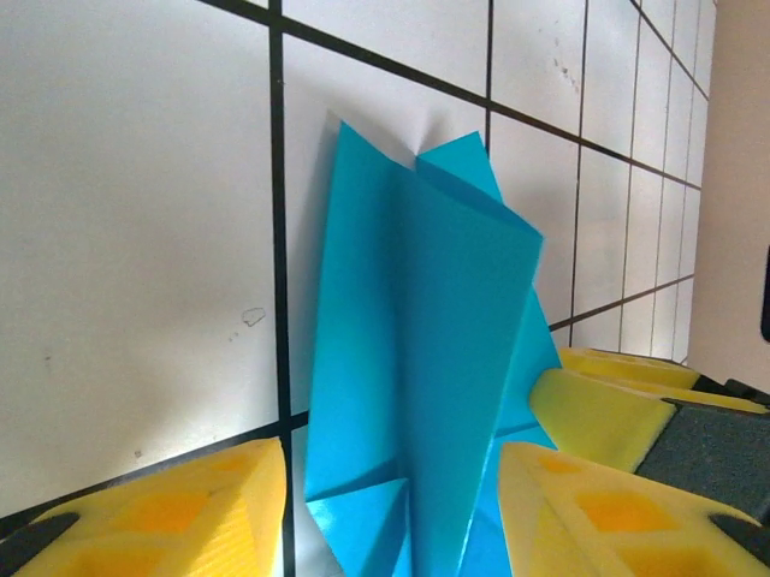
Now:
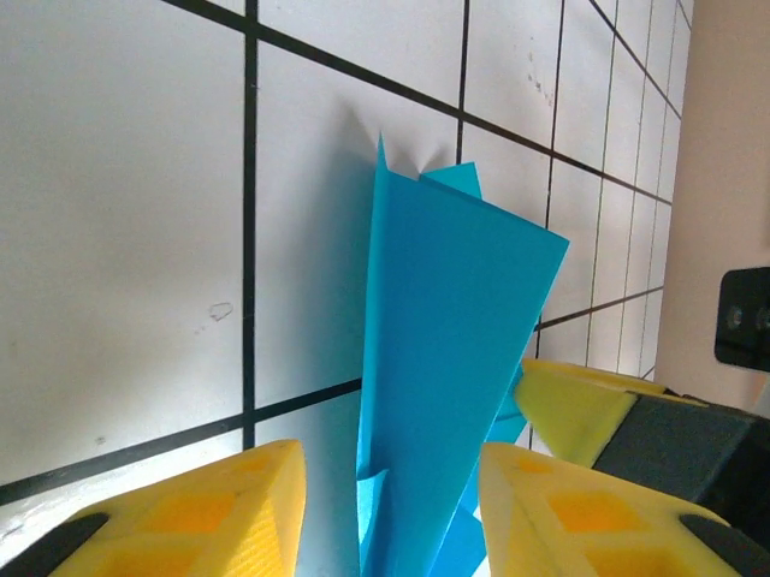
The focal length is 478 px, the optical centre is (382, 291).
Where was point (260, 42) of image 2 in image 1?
[285, 35]
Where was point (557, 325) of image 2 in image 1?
[589, 318]
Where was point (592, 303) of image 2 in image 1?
[623, 294]
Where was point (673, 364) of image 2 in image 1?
[708, 354]
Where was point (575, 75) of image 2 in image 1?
[601, 58]
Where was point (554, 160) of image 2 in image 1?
[582, 148]
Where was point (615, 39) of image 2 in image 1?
[640, 18]
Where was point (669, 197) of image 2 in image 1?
[698, 182]
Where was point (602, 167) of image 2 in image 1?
[630, 154]
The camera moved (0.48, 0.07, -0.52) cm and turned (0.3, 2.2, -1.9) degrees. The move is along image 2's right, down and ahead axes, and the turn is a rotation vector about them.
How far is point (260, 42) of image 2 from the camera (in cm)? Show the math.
In image 1: (285, 35)
Lens distortion: small
Without the rotation = (285, 35) rotated by (-0.3, -2.2, 1.9) degrees = (275, 33)
Parallax in x = 275 − 260 = 15 px
Pixels from centre = 275 − 382 = -107 px
Depth = (focal length × move right − pixels from centre × move ahead) / parallax = (478 × 0.48 − (-107) × (-0.52)) / 15 = (229.44 − 55.64) / 15 = 173.8 / 15 = 11.6 cm
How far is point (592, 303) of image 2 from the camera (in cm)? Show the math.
In image 1: (623, 294)
Lens distortion: small
Without the rotation = (623, 294) rotated by (-0.3, -2.2, 1.9) degrees = (600, 304)
Parallax in x = 600 − 592 = 8 px, too small to triangulate
Depth ≈ 36.0 cm
